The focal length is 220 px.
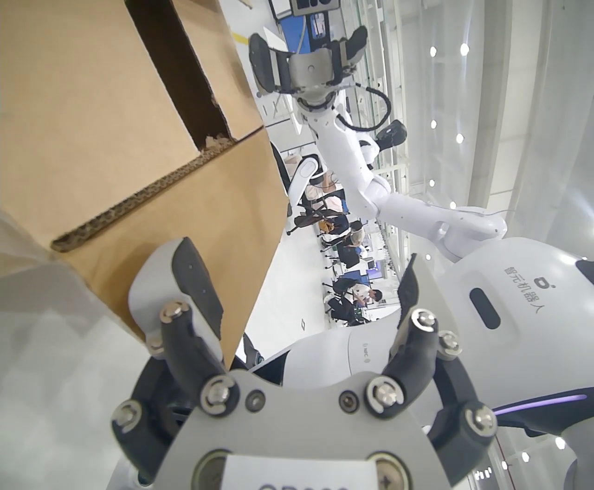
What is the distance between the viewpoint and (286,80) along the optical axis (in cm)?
27.4

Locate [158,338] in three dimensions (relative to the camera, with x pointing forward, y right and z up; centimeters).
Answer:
(7.8, -5.2, -3.4)

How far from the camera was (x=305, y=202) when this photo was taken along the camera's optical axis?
2749 millimetres

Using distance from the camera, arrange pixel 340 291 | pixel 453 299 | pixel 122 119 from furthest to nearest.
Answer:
pixel 340 291 > pixel 453 299 > pixel 122 119

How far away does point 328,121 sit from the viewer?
379 mm

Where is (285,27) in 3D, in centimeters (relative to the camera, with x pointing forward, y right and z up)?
(493.0, -42.4, 509.3)

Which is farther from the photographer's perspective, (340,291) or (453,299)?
(340,291)

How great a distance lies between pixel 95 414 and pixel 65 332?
71 mm

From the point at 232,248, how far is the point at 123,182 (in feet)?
0.275

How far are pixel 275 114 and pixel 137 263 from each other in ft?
10.521

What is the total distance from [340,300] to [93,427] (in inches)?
171.62

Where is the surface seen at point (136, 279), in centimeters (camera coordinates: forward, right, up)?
(8.2, -6.3, -1.3)

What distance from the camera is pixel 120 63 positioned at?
0.317 ft

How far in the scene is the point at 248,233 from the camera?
199 mm

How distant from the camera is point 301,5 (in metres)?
0.266

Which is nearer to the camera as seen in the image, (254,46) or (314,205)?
(254,46)

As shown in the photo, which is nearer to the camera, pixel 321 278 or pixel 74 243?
pixel 74 243

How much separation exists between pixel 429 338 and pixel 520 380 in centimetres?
33.7

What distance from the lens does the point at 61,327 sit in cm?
16.4

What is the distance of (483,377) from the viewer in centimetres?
28.8

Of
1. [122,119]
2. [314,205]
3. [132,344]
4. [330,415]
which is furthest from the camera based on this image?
[314,205]

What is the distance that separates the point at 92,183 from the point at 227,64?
22.6 centimetres

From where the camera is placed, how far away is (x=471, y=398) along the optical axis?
0.065m
